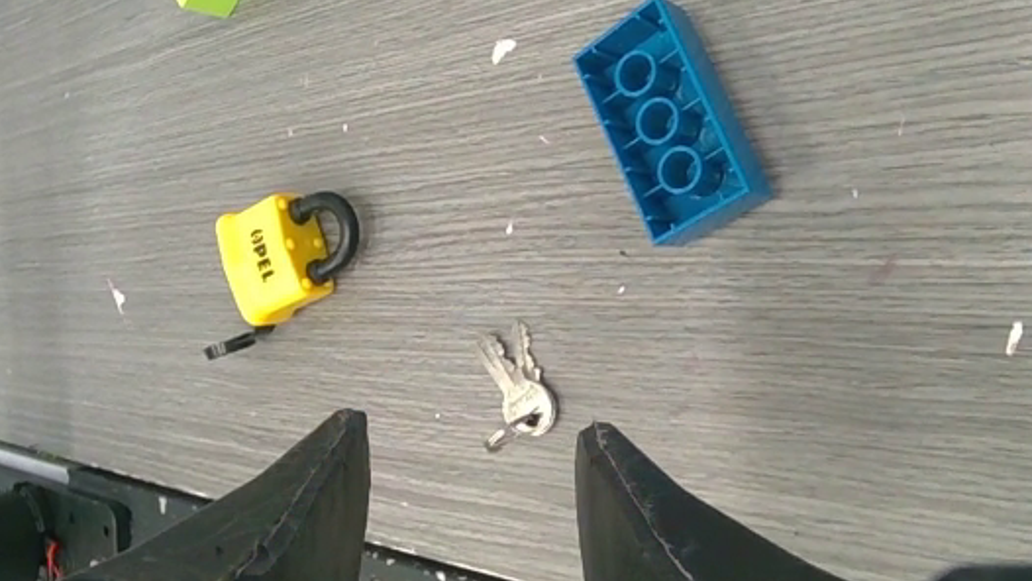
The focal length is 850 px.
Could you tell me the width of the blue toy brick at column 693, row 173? 1.4 inches
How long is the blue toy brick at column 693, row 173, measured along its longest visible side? 2.7 inches
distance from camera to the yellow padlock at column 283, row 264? 13.5 inches
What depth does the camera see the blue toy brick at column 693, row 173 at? 9.8 inches
